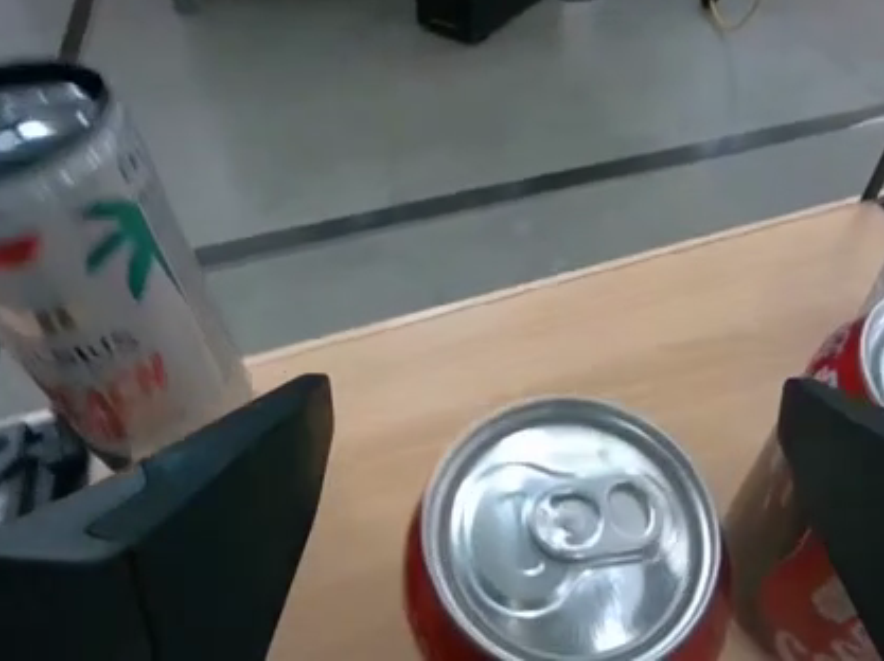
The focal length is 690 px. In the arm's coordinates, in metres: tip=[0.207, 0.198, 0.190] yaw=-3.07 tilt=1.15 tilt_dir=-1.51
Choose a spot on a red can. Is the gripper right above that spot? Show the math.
Red can: at (567, 568)
Where the gripper would land: (549, 494)
Offset right in the image: about 0.003 m
Offset up in the image: about -0.013 m
Image right, in the arm's axes = (cos(yaw), sin(yaw)) = (cos(-3.07), sin(-3.07)) = (-0.997, -0.072)
Image up, in the arm's axes = (-sin(yaw), cos(yaw)) = (0.072, -0.997)
Move = offset right * image right + offset up * image up = 0.003 * (-0.997, -0.072) + (-0.013) * (0.072, -0.997) = (-0.004, 0.013) m
New position = tip + move = (0.207, 0.198) + (-0.004, 0.013) = (0.203, 0.211) m
Distance to move = sqrt((-0.004)^2 + 0.013^2) = 0.014 m
Lined up (within 0.02 m)? 0.014 < 0.02, so yes
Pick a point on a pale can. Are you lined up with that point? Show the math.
Pale can: at (7, 162)
Where the gripper would land: (549, 494)
Offset right in the image: about -0.119 m
Offset up in the image: about 0.063 m
Image right, in the arm's axes = (cos(yaw), sin(yaw)) = (cos(-3.07), sin(-3.07)) = (-0.997, -0.072)
Image up, in the arm's axes = (-sin(yaw), cos(yaw)) = (0.072, -0.997)
Move = offset right * image right + offset up * image up = -0.119 * (-0.997, -0.072) + 0.063 * (0.072, -0.997) = (0.123, -0.054) m
New position = tip + move = (0.207, 0.198) + (0.123, -0.054) = (0.330, 0.144) m
Distance to move = sqrt(0.123^2 + (-0.054)^2) = 0.134 m
Lined up (within 0.02 m)? 0.134 >= 0.02, so no
